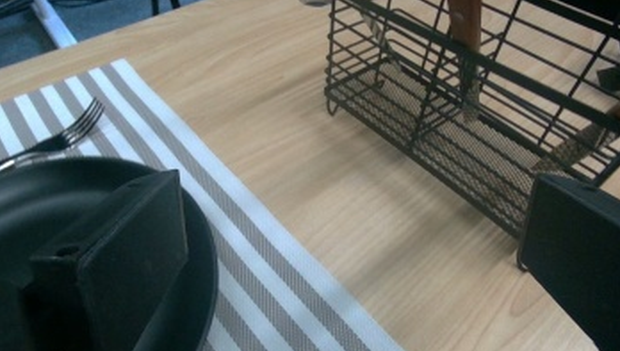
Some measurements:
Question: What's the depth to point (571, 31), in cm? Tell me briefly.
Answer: Seen from the camera, point (571, 31) lies at a depth of 45.7 cm.

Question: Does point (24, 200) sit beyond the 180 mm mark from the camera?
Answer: yes

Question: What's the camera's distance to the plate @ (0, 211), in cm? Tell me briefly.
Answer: From the lens, the plate @ (0, 211) is about 26.1 cm away.

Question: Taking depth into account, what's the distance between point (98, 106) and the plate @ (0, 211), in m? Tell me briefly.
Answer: The actual distance between point (98, 106) and the plate @ (0, 211) is close to 0.114 m.

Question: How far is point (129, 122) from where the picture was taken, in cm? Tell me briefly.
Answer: The depth of point (129, 122) is 34.4 cm.

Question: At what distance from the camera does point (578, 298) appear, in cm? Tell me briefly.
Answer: Looking through the camera, point (578, 298) is about 7.6 cm away.

